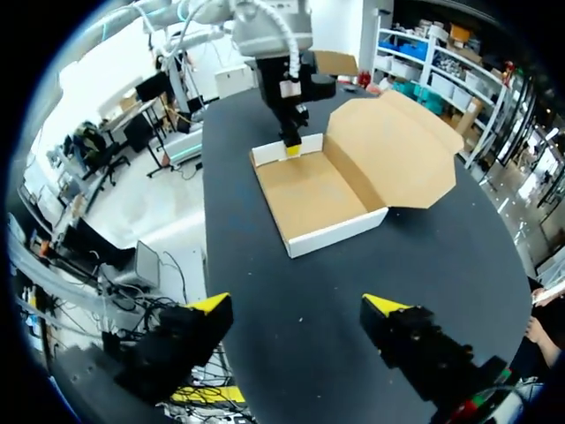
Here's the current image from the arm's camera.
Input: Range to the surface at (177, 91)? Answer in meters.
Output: 1.134
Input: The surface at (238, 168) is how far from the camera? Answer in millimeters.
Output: 332
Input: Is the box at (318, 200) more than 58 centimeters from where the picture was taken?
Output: No
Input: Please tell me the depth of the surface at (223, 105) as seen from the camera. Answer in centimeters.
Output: 53.8
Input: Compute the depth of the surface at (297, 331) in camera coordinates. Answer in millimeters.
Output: 189
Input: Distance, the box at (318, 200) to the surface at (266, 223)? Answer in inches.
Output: 3.5
